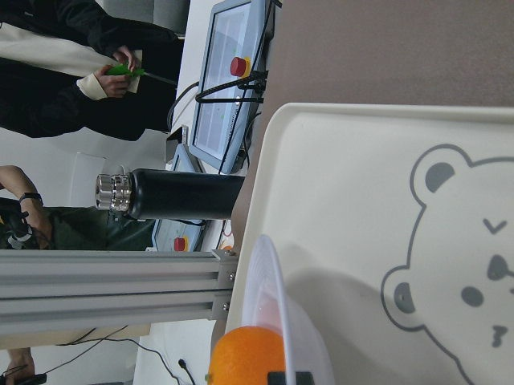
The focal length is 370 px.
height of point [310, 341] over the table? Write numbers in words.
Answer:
Five centimetres
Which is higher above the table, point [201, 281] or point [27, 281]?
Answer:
Point [27, 281]
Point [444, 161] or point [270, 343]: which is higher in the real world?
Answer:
Point [270, 343]
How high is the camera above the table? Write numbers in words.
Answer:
Nineteen centimetres
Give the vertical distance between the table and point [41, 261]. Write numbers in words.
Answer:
Eighteen centimetres
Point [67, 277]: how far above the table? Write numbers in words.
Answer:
Sixteen centimetres
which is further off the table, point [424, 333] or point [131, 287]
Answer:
Point [131, 287]
